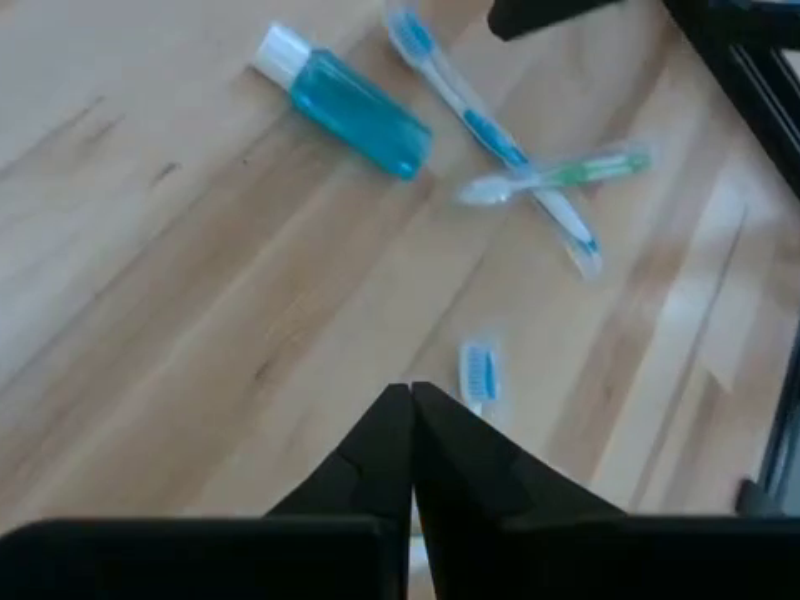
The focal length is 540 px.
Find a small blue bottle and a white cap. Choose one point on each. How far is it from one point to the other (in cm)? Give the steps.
Small blue bottle: pixel (337, 97), depth ≈ 24.5 cm
White cap: pixel (282, 57), depth ≈ 23.6 cm
Offset in the image plane ≈ 2.8 cm
Depth offset = 24.5 - 23.6 = 0.9 cm
Straight-line distance = √(offset in the image plane² + depth offset²) = √(2.8² + 0.9²) = 2.9 cm
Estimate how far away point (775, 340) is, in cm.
42.5
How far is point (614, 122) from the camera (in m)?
0.370
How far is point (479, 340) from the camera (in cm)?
28.2
